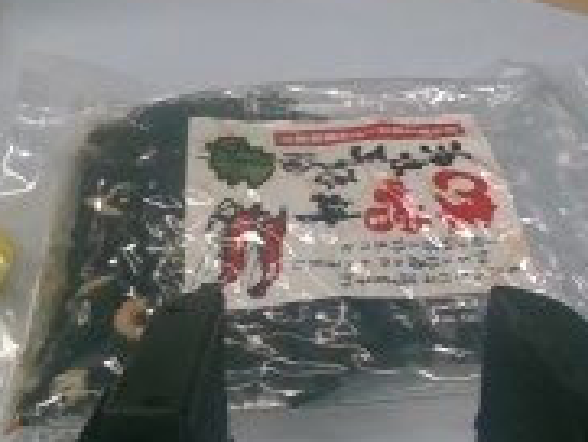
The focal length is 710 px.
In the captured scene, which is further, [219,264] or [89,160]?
[89,160]

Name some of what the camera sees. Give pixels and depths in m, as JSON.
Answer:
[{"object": "bag", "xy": [339, 225], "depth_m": 0.254}]

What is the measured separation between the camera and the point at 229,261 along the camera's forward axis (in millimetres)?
245

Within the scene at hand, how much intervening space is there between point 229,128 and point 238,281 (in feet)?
0.27

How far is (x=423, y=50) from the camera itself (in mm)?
373

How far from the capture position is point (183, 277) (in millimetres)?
241

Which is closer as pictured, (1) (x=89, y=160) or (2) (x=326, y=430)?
(2) (x=326, y=430)

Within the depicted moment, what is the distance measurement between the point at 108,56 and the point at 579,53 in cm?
24.2

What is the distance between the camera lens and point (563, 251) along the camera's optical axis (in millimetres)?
247

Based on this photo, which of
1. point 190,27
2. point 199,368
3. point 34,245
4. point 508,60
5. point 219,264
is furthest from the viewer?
point 190,27

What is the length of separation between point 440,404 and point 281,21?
0.24 metres

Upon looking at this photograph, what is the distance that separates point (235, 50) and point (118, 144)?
114 mm

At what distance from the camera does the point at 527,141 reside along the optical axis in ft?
0.95

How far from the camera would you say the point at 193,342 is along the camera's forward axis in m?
0.09

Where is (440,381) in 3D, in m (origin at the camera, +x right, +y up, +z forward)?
(0.046, -0.050, 0.217)

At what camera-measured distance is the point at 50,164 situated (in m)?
0.32

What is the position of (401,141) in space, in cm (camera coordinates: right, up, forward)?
(4.3, 3.2, 29.1)

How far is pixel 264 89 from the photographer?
32.2cm
